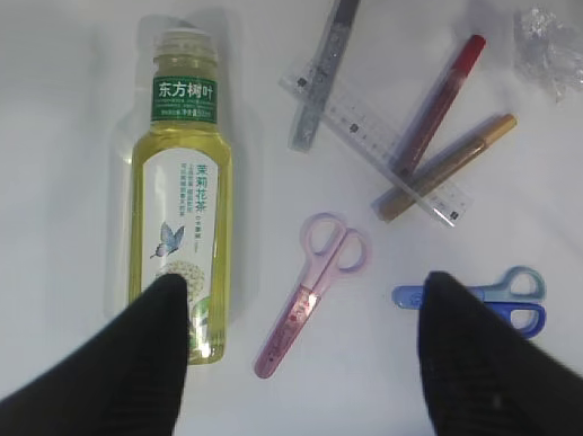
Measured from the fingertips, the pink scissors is 28.6 centimeters away.
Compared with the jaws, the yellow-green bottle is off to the left.
